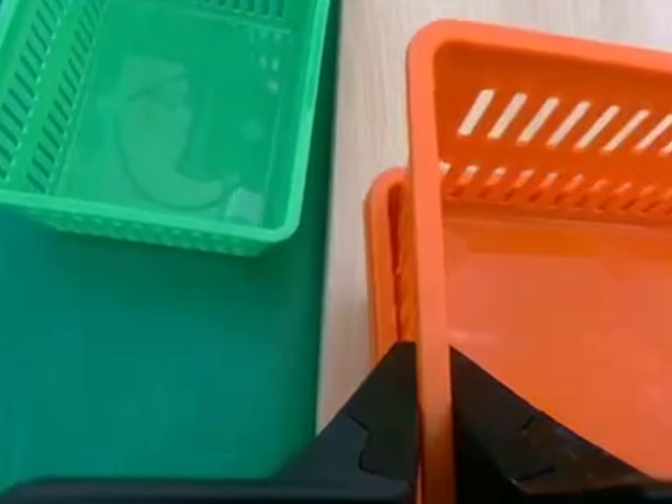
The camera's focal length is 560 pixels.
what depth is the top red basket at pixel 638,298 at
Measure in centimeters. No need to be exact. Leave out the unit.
17

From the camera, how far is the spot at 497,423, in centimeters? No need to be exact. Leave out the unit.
7

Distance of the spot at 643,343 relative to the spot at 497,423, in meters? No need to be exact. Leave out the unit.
0.12

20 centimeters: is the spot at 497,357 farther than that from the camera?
no

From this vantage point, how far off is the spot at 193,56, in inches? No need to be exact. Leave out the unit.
11

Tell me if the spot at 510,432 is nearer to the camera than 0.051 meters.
no

